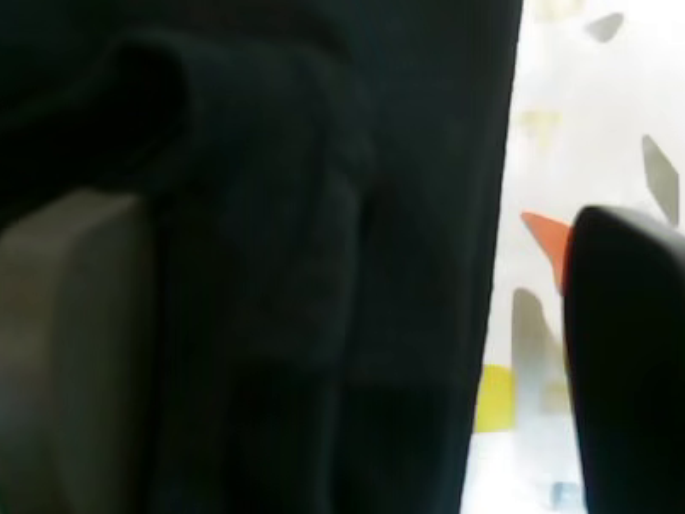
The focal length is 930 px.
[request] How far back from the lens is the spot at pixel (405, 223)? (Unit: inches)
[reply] From the lens, the spot at pixel (405, 223) is about 5 in away.
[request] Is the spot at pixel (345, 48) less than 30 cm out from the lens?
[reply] yes
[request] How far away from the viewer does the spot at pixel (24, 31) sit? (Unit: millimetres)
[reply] From the viewpoint of this photo, the spot at pixel (24, 31) is 140 mm away.
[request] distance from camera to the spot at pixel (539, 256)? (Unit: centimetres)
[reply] The spot at pixel (539, 256) has a depth from the camera of 15 cm.
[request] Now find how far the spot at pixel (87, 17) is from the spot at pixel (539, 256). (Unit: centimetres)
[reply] distance from the spot at pixel (539, 256) to the spot at pixel (87, 17) is roughly 8 cm
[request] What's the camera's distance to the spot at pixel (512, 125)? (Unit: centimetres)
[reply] The estimated depth of the spot at pixel (512, 125) from the camera is 15 cm.
